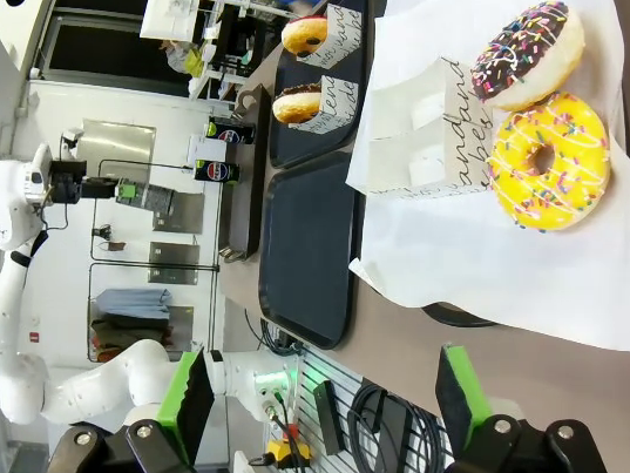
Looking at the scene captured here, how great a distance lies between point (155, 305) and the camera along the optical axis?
3.822m

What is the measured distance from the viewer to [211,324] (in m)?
4.028

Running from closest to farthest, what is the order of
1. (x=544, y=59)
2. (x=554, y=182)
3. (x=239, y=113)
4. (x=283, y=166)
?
(x=544, y=59), (x=554, y=182), (x=283, y=166), (x=239, y=113)

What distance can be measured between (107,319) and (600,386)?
13.427 ft

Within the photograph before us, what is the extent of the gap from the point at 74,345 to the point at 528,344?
4.164 metres

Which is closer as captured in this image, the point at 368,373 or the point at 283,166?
the point at 368,373

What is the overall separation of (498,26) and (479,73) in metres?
0.105

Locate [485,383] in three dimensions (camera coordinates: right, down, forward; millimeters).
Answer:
(140, 120, 317)

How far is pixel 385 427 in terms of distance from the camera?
0.647 meters

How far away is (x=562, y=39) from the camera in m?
0.193

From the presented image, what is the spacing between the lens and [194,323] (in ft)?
12.997

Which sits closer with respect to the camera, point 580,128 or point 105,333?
point 580,128

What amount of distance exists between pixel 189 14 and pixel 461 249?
9.735 ft

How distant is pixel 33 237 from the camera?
749 mm

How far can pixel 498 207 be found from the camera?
31.3 centimetres

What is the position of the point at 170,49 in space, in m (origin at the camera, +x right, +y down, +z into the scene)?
(-1.206, -1.564, 3.188)

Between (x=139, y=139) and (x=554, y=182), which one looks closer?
(x=554, y=182)

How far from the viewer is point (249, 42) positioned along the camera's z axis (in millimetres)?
2963

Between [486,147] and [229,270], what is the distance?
2.748 ft

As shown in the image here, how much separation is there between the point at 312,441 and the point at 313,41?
821 mm

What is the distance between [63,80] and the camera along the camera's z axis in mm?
3460

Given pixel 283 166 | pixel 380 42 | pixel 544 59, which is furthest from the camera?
pixel 283 166

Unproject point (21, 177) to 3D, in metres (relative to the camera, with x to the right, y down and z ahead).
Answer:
(-0.552, -0.111, 0.663)
